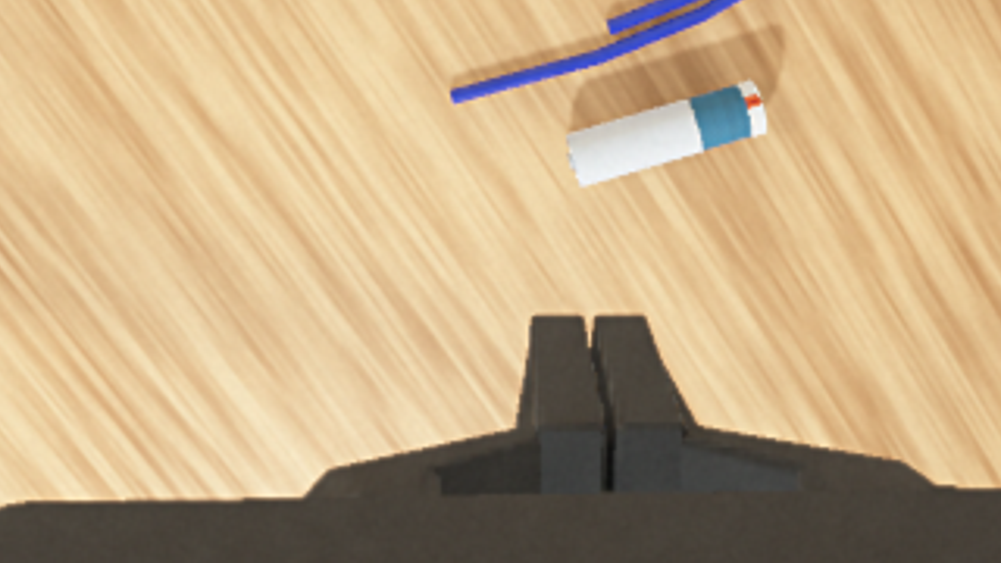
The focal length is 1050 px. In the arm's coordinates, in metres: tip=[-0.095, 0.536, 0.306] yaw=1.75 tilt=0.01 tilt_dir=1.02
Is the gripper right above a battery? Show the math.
Battery: at (667, 132)
Where the gripper would land: (532, 83)
Offset right in the picture: about 0.044 m
Offset up in the picture: about -0.014 m
Picture right, in the arm's axes = (cos(yaw), sin(yaw)) = (cos(1.75), sin(1.75)) = (-0.178, 0.984)
Picture up, in the arm's axes = (-sin(yaw), cos(yaw)) = (-0.984, -0.178)
Move = offset right * picture right + offset up * picture up = 0.044 * (-0.178, 0.984) + (-0.014) * (-0.984, -0.178) = (0.006, 0.046) m
New position = tip + move = (-0.095, 0.536) + (0.006, 0.046) = (-0.089, 0.582) m
Length of the move = sqrt(0.006^2 + 0.046^2) = 0.046 m
Lined up (within 0.02 m)? 0.046 >= 0.02, so no
